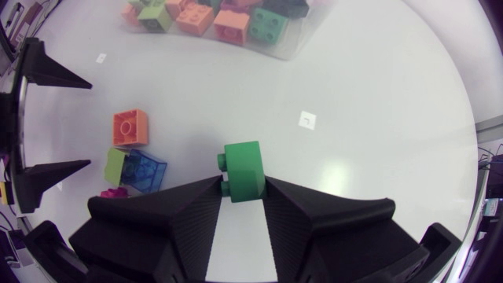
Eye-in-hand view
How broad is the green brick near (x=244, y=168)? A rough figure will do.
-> 2 cm
